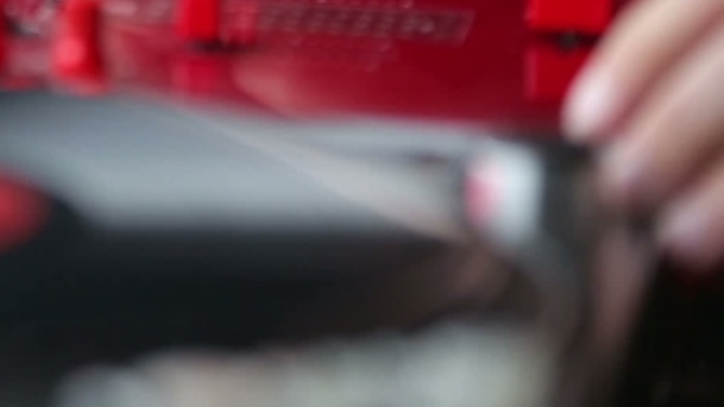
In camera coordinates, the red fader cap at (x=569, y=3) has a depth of 843 mm.
